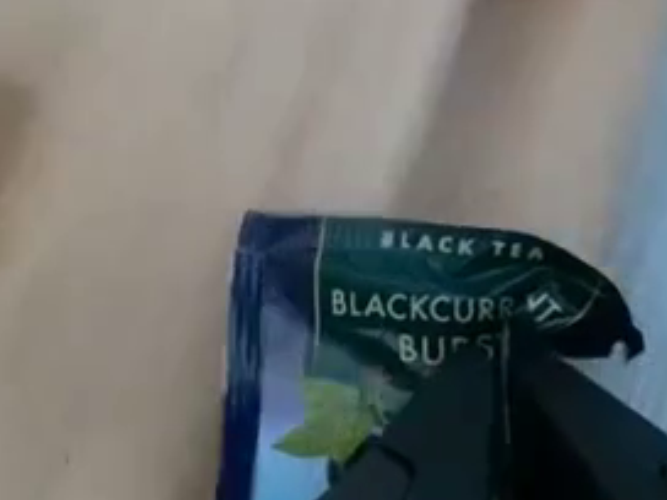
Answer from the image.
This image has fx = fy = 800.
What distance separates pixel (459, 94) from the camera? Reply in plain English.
Estimated at 0.117 meters.
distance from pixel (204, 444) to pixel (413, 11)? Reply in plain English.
It comes to 0.071 meters.
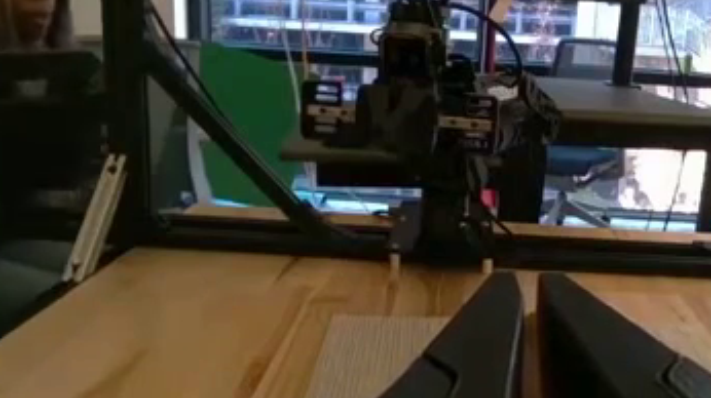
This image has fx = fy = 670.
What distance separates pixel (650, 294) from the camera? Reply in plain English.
Estimated at 0.693 meters.
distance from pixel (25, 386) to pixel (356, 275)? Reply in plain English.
It comes to 0.322 meters.
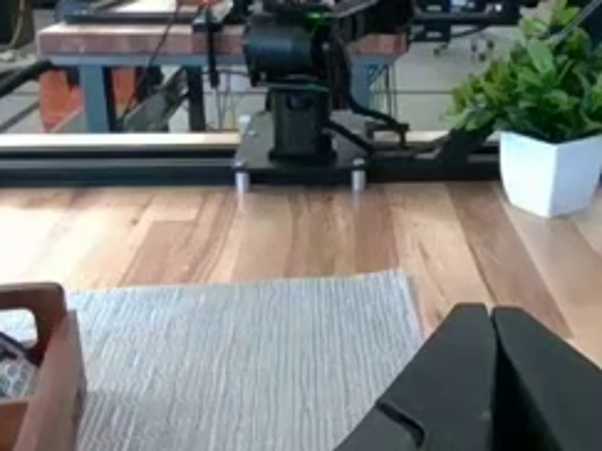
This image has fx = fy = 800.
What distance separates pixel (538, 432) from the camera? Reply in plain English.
Estimated at 0.077 meters.
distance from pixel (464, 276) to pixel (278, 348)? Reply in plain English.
It comes to 0.166 meters.
